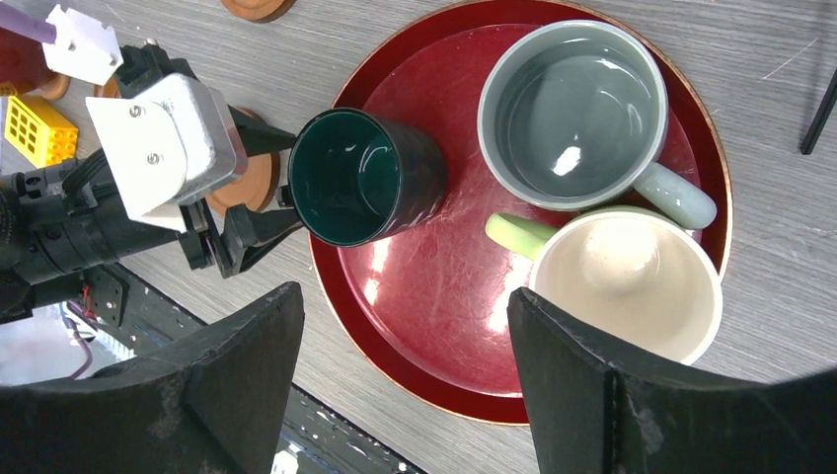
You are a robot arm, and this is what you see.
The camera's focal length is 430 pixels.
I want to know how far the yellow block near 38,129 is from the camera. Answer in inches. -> 20.7
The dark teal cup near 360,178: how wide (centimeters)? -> 10.9
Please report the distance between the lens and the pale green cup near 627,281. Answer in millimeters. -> 286
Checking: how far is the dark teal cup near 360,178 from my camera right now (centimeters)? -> 34.0
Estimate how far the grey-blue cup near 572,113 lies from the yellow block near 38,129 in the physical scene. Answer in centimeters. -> 62.5
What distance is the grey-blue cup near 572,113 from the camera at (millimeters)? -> 280
